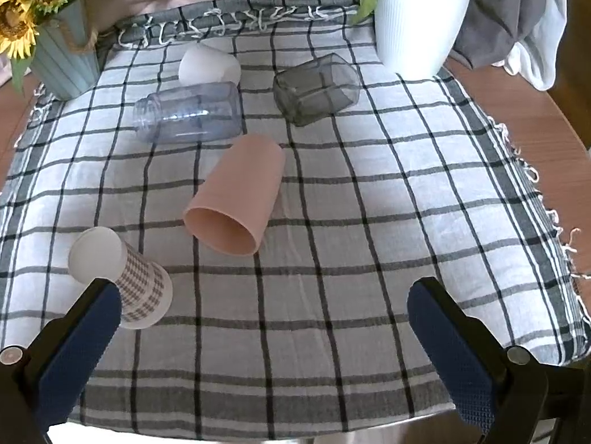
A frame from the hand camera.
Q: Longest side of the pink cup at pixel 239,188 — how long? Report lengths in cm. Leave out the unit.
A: 12.4
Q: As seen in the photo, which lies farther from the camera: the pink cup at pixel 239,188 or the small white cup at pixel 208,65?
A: small white cup
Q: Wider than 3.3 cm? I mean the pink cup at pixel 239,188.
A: yes
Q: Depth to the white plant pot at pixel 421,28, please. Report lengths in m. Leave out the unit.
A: 0.406
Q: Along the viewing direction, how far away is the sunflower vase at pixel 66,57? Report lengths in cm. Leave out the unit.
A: 45.6
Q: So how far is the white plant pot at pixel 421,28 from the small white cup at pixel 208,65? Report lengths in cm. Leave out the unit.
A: 29.2
